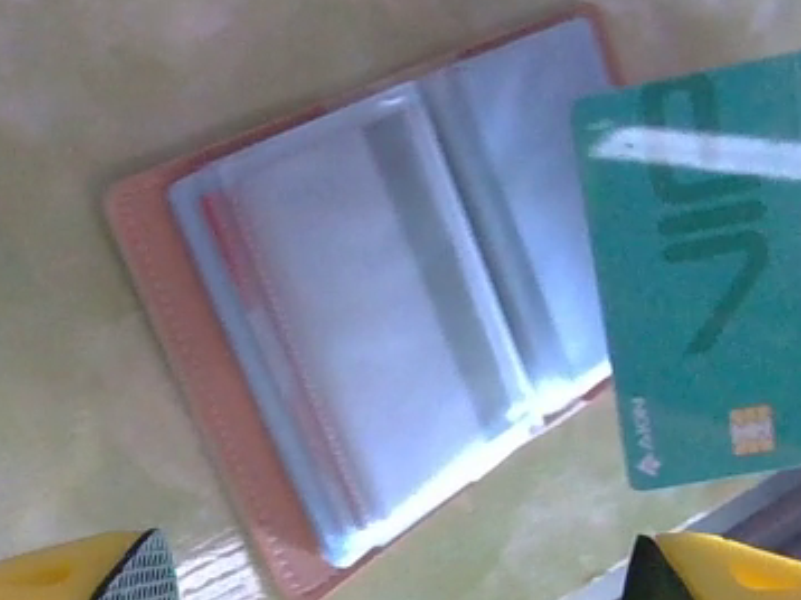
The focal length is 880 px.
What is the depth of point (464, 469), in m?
0.22
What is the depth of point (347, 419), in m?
0.20
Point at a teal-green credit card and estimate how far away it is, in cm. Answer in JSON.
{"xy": [737, 258], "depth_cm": 16.8}
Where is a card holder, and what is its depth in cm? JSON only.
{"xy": [347, 327], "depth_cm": 20.2}
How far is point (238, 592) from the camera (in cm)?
19.5
